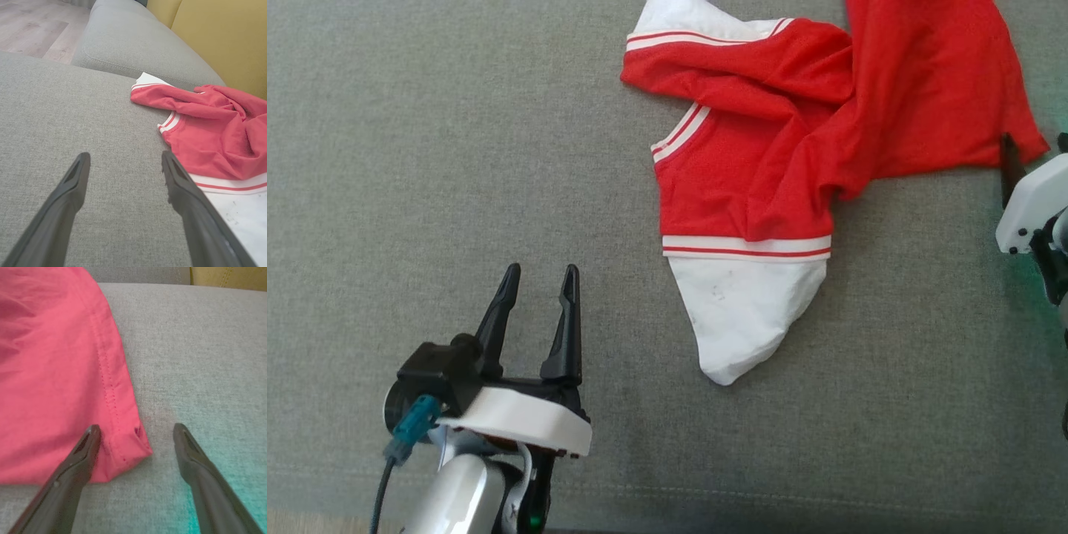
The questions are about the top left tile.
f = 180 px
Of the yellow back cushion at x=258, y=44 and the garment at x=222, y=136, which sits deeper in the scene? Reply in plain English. Between the yellow back cushion at x=258, y=44 and the garment at x=222, y=136, the greater distance from the camera belongs to the yellow back cushion.
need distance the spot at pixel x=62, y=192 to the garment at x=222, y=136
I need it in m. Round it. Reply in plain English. As the crow flies, the spot at pixel x=62, y=192 to the garment at x=222, y=136 is 0.24 m.
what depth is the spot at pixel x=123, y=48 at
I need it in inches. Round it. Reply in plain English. The estimated depth of the spot at pixel x=123, y=48 from the camera is 23 in.
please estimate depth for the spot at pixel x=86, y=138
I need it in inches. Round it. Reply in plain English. The range from the camera to the spot at pixel x=86, y=138 is 8 in.
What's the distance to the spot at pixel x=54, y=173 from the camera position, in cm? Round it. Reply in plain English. The spot at pixel x=54, y=173 lies at roughly 16 cm from the camera.
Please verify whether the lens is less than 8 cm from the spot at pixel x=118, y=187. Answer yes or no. No.
